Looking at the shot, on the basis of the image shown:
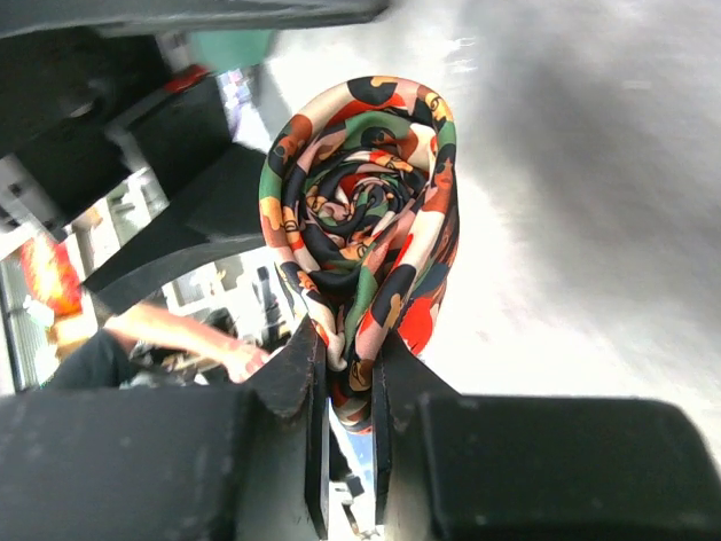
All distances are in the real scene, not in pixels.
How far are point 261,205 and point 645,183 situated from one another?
0.354ft

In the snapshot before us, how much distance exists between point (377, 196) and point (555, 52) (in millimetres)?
70

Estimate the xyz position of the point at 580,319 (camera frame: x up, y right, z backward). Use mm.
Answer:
(-18, 82, -165)

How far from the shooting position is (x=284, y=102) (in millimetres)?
410

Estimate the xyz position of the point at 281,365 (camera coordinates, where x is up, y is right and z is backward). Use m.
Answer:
(-0.021, -0.017, -0.098)

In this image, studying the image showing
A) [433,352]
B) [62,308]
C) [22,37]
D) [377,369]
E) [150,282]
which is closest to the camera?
[377,369]

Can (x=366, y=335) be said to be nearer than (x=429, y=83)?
Yes

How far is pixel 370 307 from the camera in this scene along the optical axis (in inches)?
4.21

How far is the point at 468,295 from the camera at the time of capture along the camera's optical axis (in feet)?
0.768

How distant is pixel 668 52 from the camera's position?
107 millimetres

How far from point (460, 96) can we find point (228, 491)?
0.593ft

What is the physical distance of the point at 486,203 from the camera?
7.59 inches

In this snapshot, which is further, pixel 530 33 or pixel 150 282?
pixel 150 282

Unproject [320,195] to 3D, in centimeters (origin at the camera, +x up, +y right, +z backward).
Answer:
(2.3, -1.2, -13.9)

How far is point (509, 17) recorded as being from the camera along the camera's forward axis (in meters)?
0.147

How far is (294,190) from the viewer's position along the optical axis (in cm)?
13.1

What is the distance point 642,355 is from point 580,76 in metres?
0.091

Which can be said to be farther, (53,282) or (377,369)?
(53,282)

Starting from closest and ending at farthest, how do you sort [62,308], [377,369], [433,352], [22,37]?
[377,369] < [22,37] < [433,352] < [62,308]

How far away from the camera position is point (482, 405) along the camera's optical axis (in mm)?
35

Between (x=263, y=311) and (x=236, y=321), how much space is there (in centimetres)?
8.6

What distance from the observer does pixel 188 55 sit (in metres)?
0.180

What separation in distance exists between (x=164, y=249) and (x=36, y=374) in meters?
4.539
